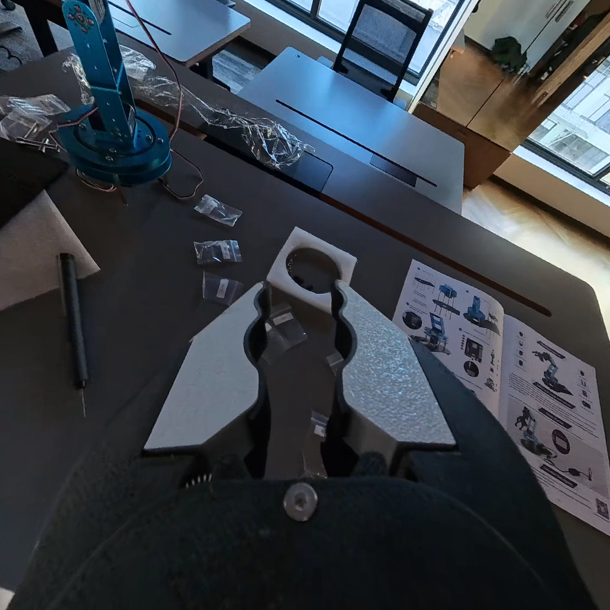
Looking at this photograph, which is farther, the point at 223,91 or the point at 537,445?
the point at 223,91

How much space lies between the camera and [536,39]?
1.938 meters

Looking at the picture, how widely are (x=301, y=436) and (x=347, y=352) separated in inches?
10.47

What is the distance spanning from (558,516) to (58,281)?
27.74 inches

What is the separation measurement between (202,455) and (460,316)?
514 mm

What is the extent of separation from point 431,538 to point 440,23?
370.0 cm

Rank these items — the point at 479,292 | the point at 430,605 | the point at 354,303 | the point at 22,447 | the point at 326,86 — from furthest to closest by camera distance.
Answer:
the point at 326,86
the point at 479,292
the point at 22,447
the point at 354,303
the point at 430,605

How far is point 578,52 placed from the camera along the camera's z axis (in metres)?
1.910

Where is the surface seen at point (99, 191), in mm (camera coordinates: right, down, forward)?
(-292, -162, 399)

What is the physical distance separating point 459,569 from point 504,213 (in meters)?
3.552

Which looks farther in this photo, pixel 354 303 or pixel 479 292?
pixel 479 292

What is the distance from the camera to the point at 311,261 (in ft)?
1.487

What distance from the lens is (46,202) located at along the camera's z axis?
0.364 metres

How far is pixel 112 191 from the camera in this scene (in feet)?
1.330

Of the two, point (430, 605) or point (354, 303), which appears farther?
point (354, 303)

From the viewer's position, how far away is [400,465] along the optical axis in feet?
0.207

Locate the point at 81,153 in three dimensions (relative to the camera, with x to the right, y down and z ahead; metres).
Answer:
(-0.264, -0.180, 0.332)

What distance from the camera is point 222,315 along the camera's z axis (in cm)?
10.6

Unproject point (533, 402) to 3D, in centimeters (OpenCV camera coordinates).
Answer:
(37.4, 16.0, 45.4)

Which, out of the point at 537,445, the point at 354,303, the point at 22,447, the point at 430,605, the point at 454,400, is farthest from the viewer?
the point at 537,445

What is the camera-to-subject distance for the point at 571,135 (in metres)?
2.794

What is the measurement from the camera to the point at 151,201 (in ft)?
1.371

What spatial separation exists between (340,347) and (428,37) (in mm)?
3669
